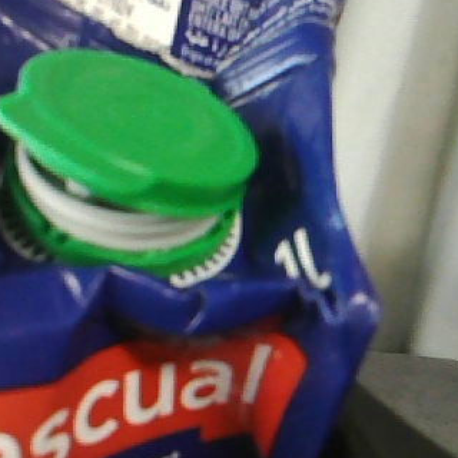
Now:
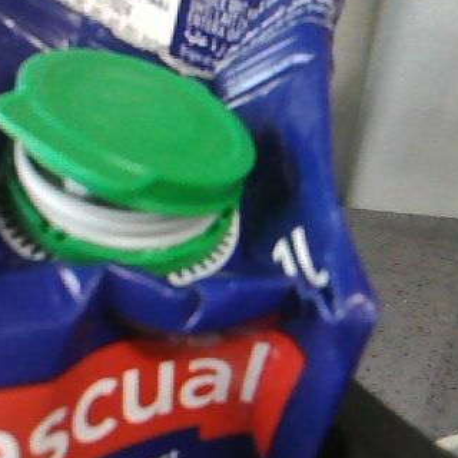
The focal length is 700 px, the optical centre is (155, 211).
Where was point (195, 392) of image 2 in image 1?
moved
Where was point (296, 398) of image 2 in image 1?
on the gripper
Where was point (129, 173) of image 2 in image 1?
moved
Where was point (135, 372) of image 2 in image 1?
moved
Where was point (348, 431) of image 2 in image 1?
on the gripper
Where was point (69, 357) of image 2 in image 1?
on the gripper
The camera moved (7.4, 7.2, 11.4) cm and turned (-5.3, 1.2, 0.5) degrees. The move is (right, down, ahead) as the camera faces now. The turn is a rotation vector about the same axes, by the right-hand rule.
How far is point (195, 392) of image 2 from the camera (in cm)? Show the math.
Same point in image 1: it moved, so can't triangulate
Estimated depth ≈ 7.7 cm
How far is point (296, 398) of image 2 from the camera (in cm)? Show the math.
Same point in image 1: it moves with the camera, so can't triangulate
Estimated depth ≈ 7.7 cm
